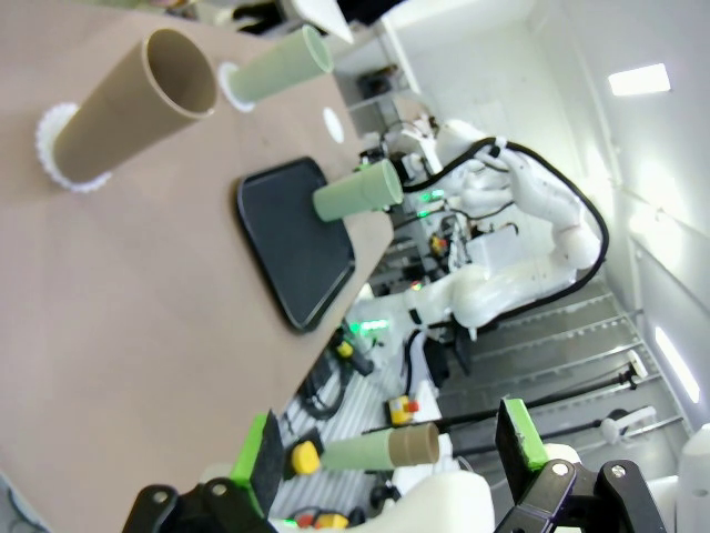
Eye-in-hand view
If I drag the mint cup at pixel (373, 188) straight toward the brown cup at pixel (173, 66), which way does it move in the image, right or left?
[A] left
[B] right
-> A
Which side, right or left, should the arm veer to avoid clipping the brown cup at pixel (173, 66)?
[A] right
[B] left
-> A
Using screen coordinates where y increases downward, is the dy needed to move a cursor from the brown cup at pixel (173, 66) to the mint cup at pixel (373, 188) positive or negative?
[A] positive
[B] negative
-> A
